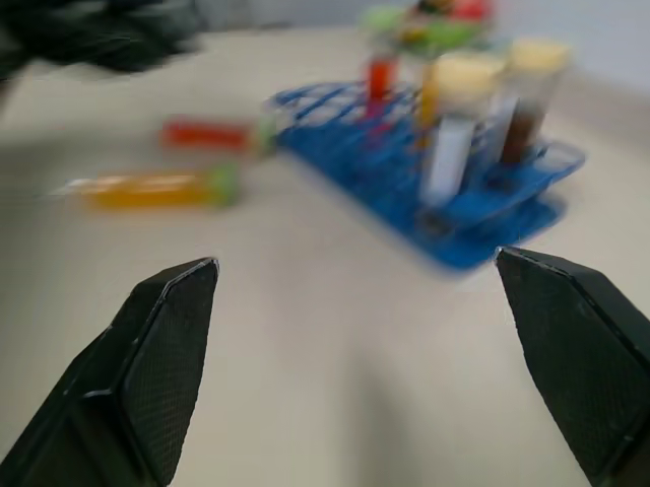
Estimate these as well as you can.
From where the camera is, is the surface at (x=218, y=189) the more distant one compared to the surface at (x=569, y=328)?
yes
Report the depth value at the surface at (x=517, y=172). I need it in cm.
26.4
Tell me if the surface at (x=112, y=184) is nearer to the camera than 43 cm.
yes
